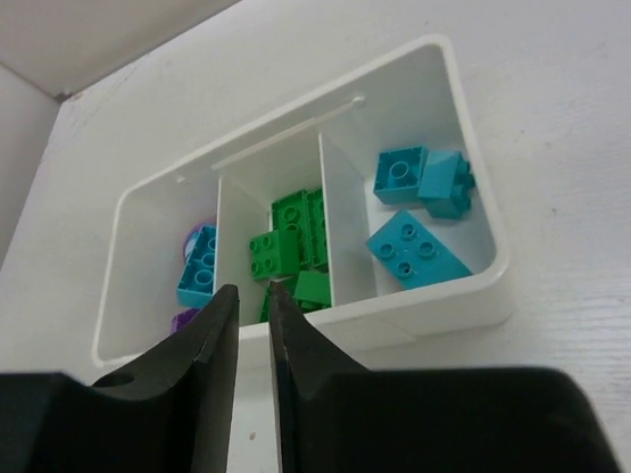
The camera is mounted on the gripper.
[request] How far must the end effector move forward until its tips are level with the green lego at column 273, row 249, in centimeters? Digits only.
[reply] 11.5
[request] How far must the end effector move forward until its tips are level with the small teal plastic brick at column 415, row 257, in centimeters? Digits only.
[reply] 6.6
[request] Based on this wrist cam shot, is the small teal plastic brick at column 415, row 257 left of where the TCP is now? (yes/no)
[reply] No.
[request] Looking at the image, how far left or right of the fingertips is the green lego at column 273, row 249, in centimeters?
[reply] 0.9 right
